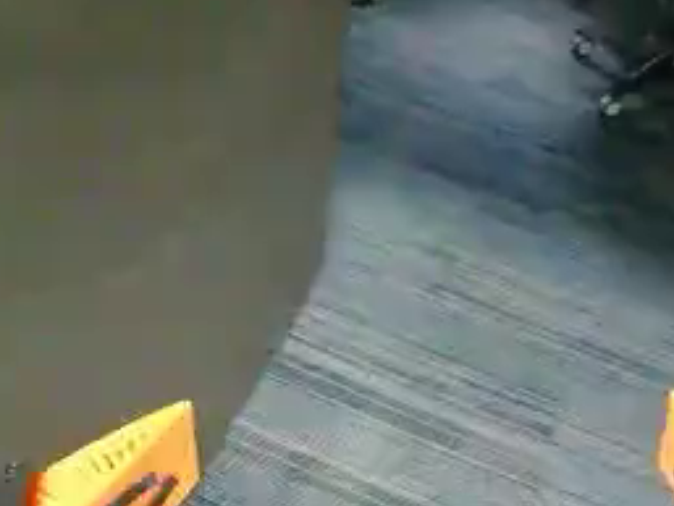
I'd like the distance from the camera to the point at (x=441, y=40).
208 centimetres.

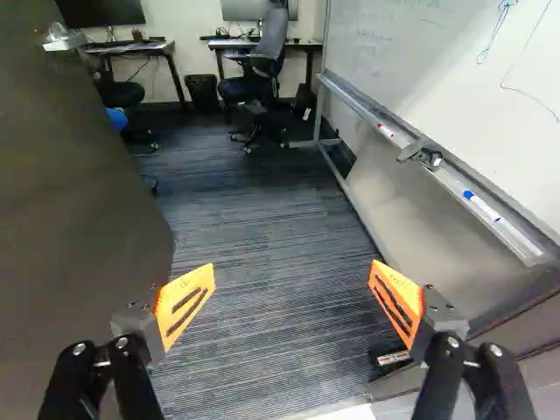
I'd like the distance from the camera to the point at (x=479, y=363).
10 centimetres.

